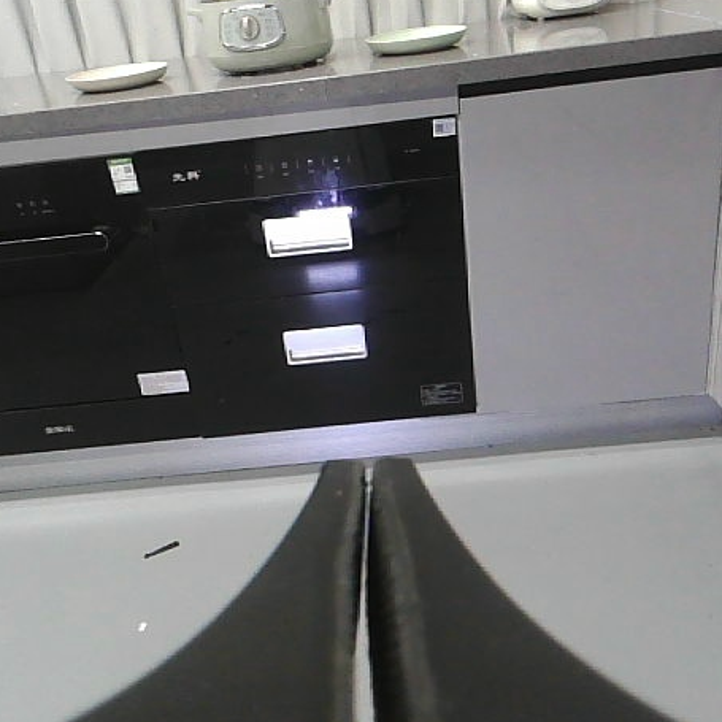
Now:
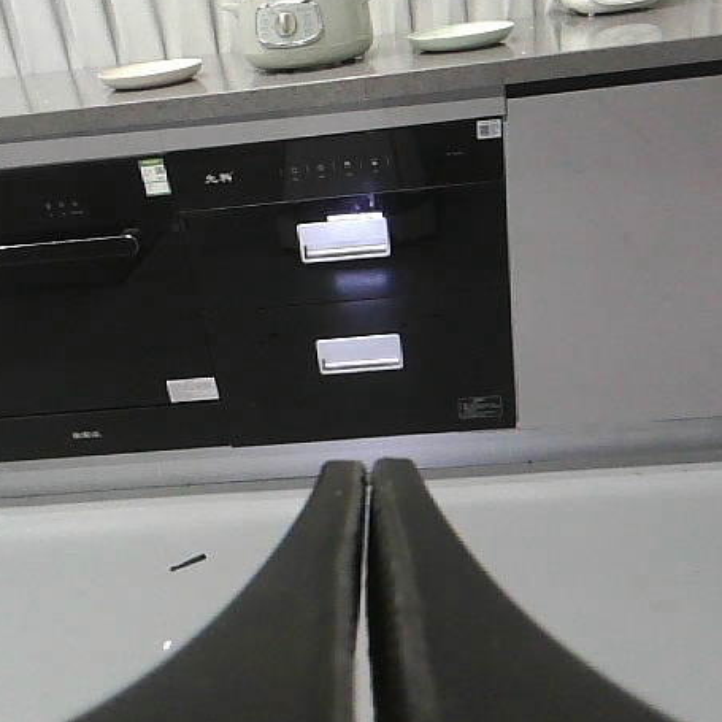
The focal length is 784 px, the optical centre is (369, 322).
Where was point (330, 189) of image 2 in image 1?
[294, 186]
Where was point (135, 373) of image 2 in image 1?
[107, 368]
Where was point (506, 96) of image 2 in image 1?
[460, 95]
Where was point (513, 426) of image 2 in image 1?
[473, 411]
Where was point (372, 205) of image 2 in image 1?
[334, 201]
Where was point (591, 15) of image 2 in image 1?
[540, 19]
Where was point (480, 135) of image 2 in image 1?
[435, 133]
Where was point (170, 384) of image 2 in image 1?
[141, 378]
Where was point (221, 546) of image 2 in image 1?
[194, 534]
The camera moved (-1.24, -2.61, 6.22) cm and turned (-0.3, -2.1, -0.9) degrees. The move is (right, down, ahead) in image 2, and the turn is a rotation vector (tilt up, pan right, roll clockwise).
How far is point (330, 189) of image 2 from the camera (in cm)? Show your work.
Match in image 1: (294, 186)
Lens distortion: small
Without the rotation = (294, 186) rotated by (0.3, 2.1, 0.9) degrees = (325, 181)
Shift in y = 181 - 189 = -8 px, too small to triangulate
Depth ~ 137.5 cm
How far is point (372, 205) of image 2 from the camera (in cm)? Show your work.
Match in image 1: (334, 201)
Lens distortion: small
Without the rotation = (334, 201) rotated by (0.3, 2.1, 0.9) degrees = (365, 197)
Shift in y = 197 - 205 = -8 px, too small to triangulate
Depth ~ 138.4 cm
